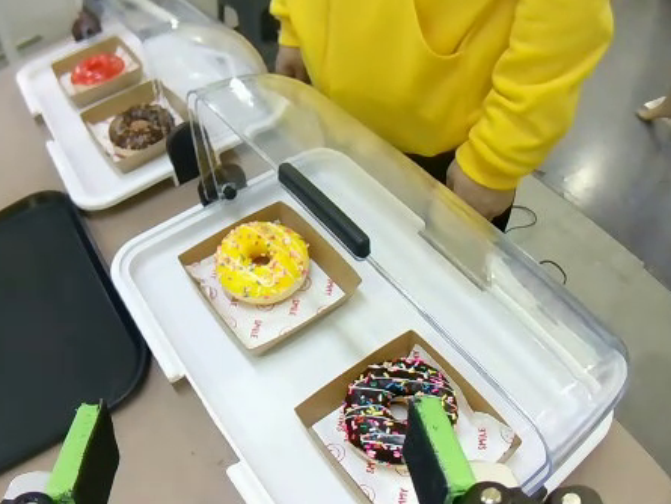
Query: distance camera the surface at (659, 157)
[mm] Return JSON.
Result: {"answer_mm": 2005}
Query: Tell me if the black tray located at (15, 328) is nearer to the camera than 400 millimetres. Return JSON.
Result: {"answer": false}
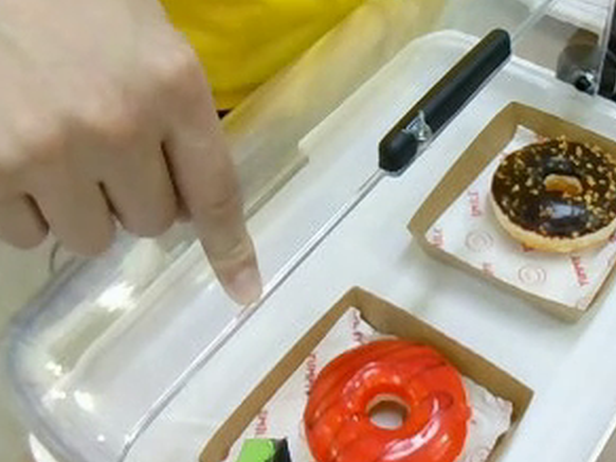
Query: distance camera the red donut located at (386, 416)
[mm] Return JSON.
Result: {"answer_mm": 425}
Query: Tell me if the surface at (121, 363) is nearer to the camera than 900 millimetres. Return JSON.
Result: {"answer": true}
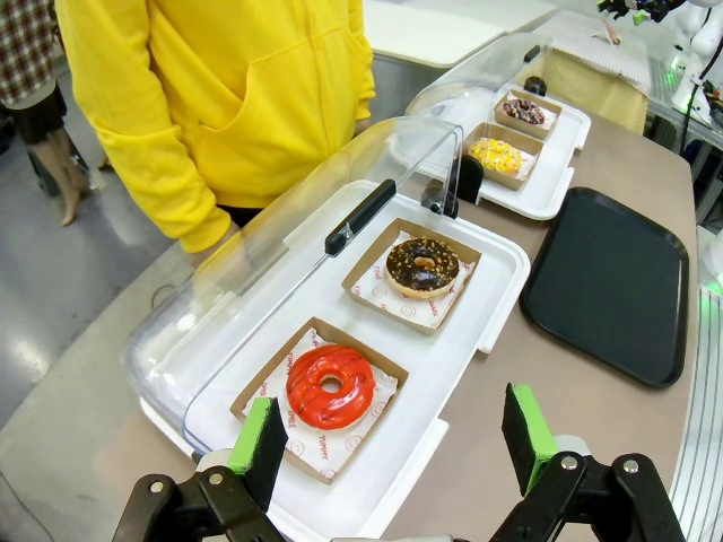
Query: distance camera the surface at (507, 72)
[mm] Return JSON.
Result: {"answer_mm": 561}
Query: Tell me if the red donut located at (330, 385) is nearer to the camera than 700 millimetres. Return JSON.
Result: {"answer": true}
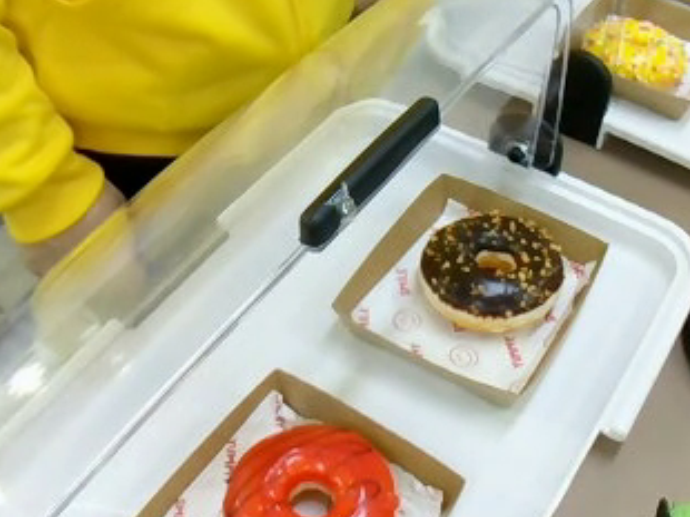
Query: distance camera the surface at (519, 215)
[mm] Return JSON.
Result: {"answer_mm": 547}
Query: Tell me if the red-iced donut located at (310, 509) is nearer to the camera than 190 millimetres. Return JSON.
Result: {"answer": false}
